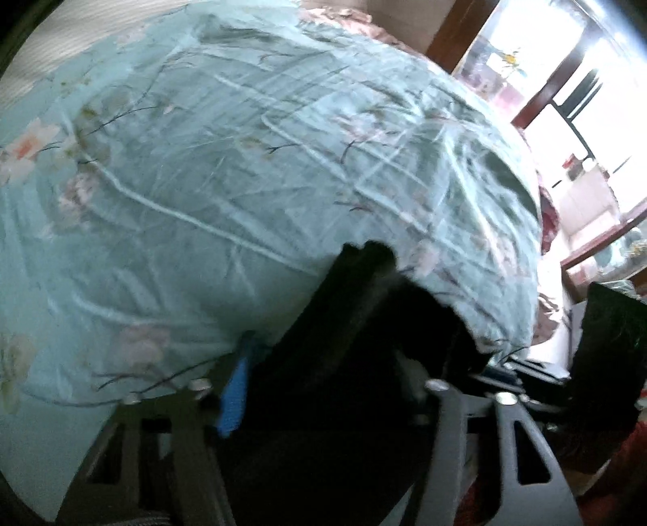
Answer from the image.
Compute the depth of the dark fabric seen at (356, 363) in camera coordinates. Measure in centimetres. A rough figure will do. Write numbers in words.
eleven centimetres
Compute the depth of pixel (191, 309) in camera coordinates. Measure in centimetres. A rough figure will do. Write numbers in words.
twelve centimetres
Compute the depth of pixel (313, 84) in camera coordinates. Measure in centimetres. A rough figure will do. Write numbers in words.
twenty-two centimetres
